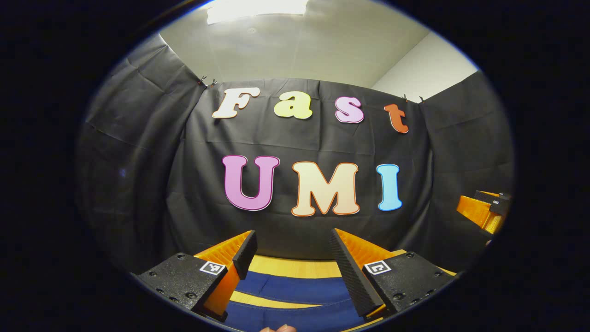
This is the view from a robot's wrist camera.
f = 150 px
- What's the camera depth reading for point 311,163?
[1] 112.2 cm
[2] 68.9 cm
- [2]
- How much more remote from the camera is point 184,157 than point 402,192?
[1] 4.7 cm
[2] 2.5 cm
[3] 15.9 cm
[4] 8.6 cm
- [3]
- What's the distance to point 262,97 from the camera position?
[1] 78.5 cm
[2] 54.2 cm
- [1]
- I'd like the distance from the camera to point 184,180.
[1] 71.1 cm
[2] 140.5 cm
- [1]
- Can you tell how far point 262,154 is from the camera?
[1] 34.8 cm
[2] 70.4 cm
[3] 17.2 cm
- [2]
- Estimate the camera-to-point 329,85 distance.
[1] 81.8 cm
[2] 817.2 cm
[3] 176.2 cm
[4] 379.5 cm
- [1]
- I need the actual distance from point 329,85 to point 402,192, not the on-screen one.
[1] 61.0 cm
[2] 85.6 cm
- [2]
